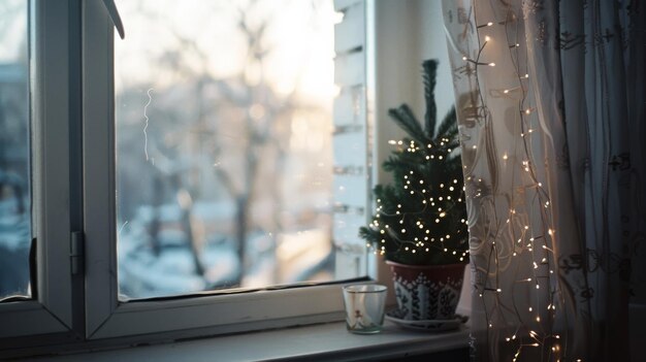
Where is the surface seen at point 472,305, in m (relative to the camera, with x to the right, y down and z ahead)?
(0.29, 0.24, 1.38)

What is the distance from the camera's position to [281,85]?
66.1 inches

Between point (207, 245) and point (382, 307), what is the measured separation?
0.41 meters

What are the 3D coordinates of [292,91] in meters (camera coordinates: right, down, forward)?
(-0.07, -0.21, 1.70)

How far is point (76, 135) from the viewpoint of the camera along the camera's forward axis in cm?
145

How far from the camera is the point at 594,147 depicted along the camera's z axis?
55.3 inches

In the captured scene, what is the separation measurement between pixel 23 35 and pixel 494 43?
924 millimetres

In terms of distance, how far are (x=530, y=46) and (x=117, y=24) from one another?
0.83 m

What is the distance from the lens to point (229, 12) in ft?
5.29

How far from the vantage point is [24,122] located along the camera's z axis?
56.1 inches

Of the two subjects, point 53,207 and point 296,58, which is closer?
point 53,207

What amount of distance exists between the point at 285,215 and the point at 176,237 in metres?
0.26

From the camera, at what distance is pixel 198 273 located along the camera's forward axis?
1.58 m

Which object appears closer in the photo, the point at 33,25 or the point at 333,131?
the point at 33,25

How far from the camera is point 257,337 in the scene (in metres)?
1.56

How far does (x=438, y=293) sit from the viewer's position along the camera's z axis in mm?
1570

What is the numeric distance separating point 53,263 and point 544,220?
963 millimetres

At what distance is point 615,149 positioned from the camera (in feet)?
4.52

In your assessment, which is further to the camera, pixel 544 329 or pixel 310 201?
pixel 310 201

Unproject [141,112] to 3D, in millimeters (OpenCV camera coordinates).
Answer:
(-388, -146, 1528)

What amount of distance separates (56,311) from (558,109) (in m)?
1.05
